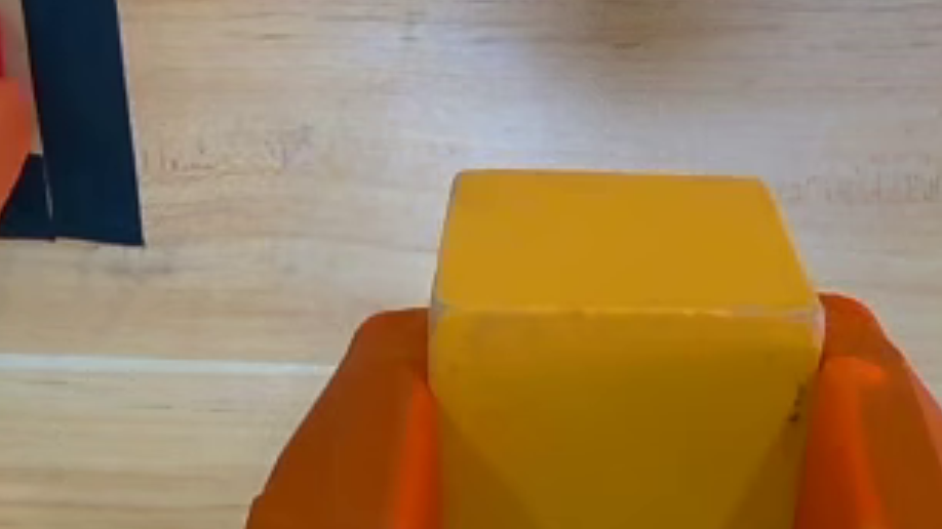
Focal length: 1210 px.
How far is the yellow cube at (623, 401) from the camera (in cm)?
12.5
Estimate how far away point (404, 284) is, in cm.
26.4
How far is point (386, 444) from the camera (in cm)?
11.5
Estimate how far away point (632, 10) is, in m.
0.239
